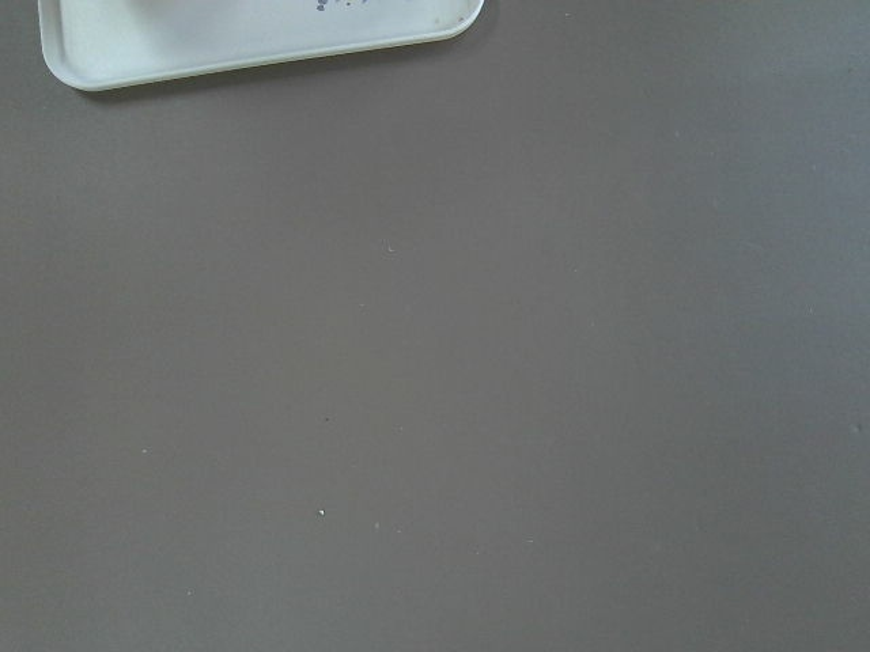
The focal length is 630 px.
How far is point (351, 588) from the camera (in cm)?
41.1
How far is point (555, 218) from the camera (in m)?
0.425
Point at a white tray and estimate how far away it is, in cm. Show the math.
Location: (258, 40)
Edges: (41, 46), (397, 46)
Apparent size = 397 - 41 = 356 px
Actual size ≈ 24.6 cm
Depth = focal length * actual size / apparent size = 630 * 24.6 / 356 = 43.5 cm
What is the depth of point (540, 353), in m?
0.419
